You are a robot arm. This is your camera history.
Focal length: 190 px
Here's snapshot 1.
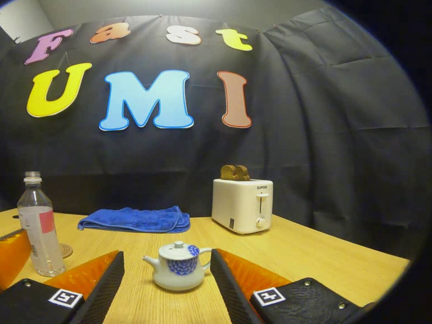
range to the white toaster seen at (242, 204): 47 centimetres
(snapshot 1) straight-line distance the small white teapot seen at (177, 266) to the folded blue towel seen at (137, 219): 33 centimetres
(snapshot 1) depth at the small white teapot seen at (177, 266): 20 centimetres
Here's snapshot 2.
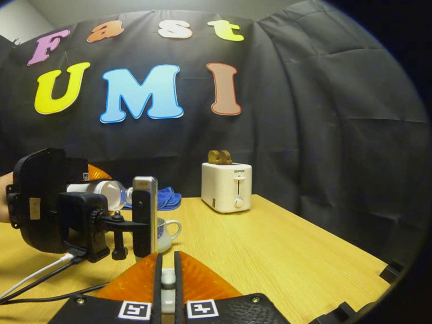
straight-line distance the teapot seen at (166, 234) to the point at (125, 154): 49 centimetres
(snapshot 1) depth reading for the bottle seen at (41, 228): 14 centimetres
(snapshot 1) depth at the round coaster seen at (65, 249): 23 centimetres
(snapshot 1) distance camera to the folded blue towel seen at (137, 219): 47 centimetres
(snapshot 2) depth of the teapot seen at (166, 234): 30 centimetres
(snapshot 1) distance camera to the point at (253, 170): 76 centimetres
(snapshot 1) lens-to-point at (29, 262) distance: 13 centimetres
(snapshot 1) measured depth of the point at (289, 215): 72 centimetres
